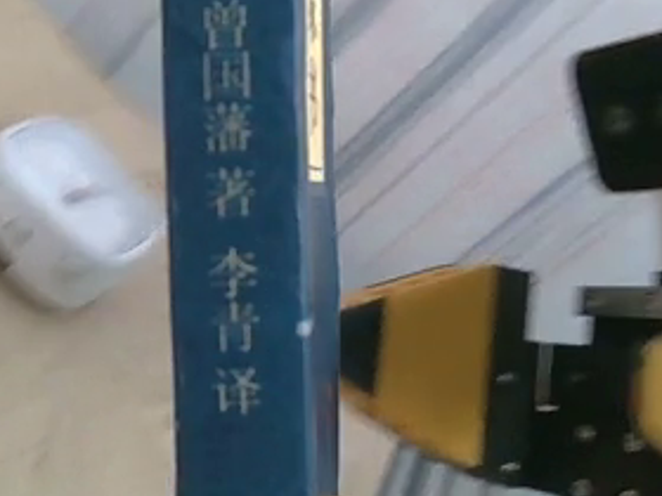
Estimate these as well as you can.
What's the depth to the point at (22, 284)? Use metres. 0.441 metres.
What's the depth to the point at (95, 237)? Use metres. 0.430 metres.
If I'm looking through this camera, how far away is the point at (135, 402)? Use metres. 0.450 metres.
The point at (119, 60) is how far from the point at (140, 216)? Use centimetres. 25.0 centimetres.
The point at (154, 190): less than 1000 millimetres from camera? Yes.
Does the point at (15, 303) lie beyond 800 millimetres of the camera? No.
